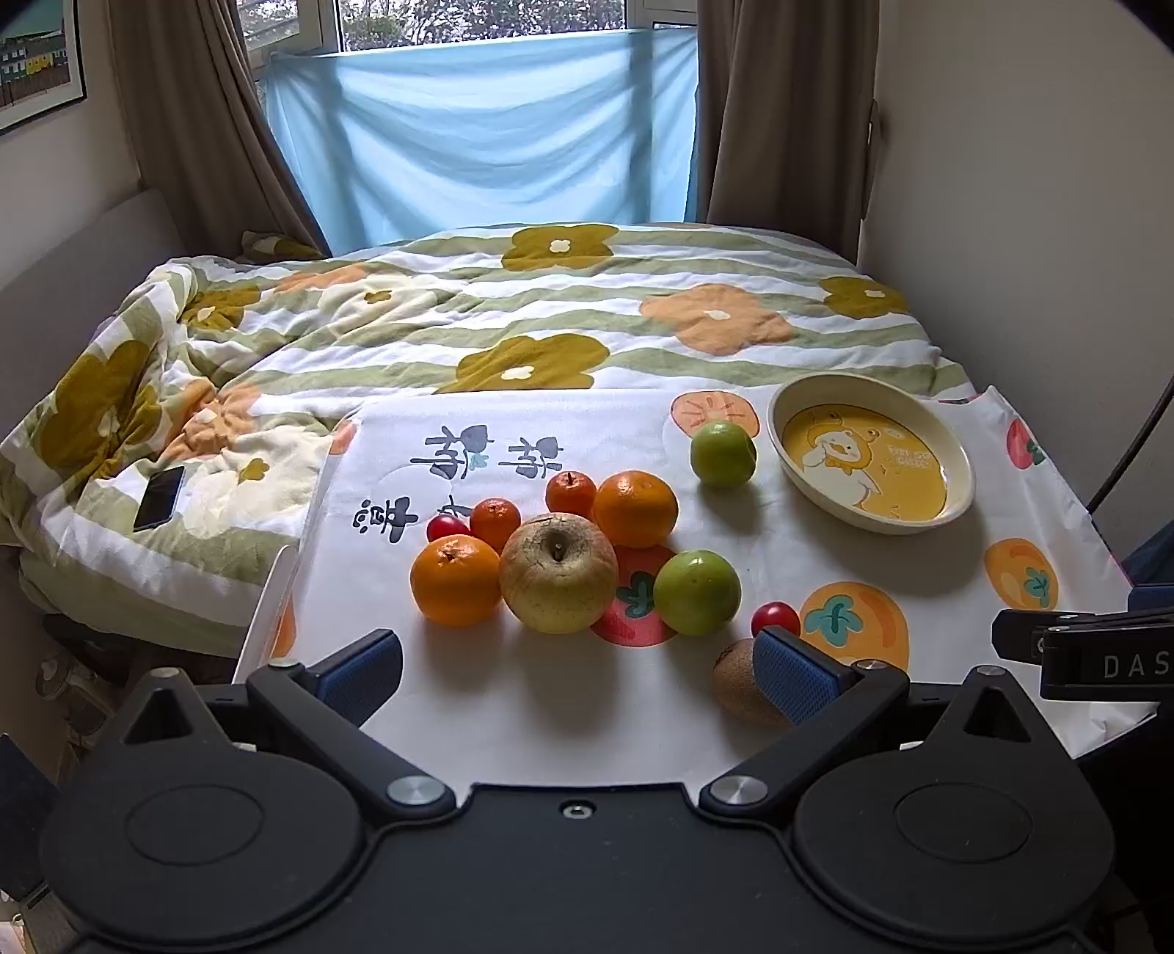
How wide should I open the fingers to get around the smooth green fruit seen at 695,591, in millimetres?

It measures about 53 mm.

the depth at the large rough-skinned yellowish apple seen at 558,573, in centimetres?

It's about 31 cm away.

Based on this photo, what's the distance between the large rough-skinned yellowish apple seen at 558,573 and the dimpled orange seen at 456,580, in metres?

Roughly 0.07 m in a straight line.

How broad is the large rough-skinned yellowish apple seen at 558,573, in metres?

Close to 0.07 m.

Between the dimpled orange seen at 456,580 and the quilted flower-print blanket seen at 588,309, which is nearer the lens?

Should be the dimpled orange.

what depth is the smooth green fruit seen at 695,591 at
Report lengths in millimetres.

I'd estimate 314 mm.

